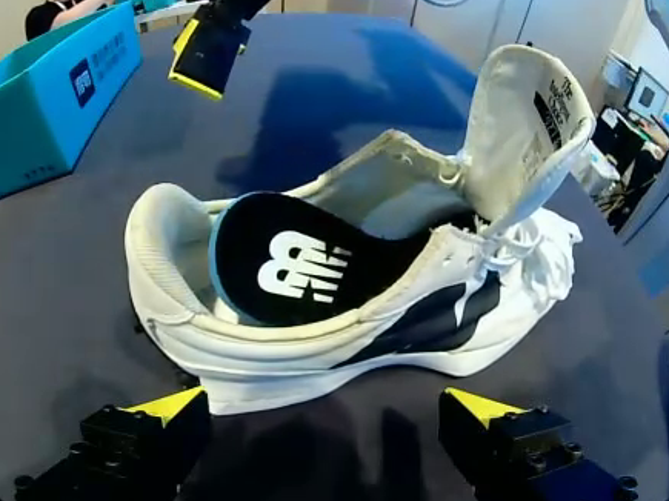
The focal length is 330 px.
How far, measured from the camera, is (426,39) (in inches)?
26.27

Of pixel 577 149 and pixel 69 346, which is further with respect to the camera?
pixel 69 346

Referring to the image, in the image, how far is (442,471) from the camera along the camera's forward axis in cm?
15.3

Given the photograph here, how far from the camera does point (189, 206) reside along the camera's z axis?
0.116 m

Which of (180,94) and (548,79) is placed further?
(180,94)

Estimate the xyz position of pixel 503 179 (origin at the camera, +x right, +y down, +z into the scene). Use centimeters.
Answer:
(8.1, -3.5, 13.9)

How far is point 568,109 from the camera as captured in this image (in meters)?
0.086

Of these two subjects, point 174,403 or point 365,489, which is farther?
point 365,489

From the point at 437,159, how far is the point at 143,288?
0.440 feet

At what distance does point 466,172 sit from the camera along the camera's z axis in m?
0.150

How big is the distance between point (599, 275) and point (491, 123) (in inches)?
10.20

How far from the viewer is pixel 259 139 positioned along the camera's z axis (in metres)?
0.319

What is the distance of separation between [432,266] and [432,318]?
0.134 ft

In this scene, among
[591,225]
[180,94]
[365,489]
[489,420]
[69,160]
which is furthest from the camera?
[180,94]

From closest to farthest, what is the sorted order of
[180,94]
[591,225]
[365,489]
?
[365,489] < [591,225] < [180,94]

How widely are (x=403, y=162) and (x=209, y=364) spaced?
0.122 meters

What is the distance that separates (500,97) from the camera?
0.117 metres

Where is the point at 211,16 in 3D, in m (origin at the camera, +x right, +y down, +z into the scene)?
(-0.050, -0.099, 0.102)

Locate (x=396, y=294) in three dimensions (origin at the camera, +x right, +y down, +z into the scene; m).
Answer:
(0.021, 0.015, 0.109)

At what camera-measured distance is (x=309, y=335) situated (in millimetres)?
112

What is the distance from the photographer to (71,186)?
0.856 ft

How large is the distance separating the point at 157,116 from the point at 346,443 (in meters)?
0.407

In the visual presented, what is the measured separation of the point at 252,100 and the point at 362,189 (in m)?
0.289
